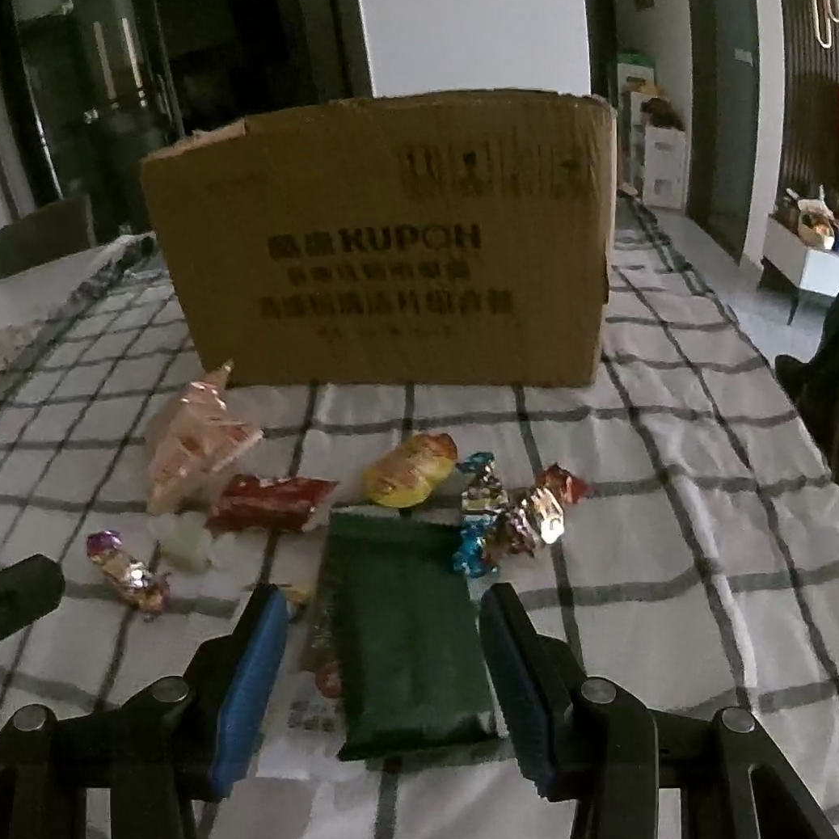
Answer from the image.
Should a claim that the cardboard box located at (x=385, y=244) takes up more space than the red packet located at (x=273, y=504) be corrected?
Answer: no
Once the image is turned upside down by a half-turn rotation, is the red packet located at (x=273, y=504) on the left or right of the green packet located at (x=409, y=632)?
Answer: right
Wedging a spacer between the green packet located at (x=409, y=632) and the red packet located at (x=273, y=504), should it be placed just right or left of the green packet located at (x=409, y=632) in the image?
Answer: left
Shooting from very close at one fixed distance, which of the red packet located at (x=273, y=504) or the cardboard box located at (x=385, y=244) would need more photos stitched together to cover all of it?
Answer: the cardboard box
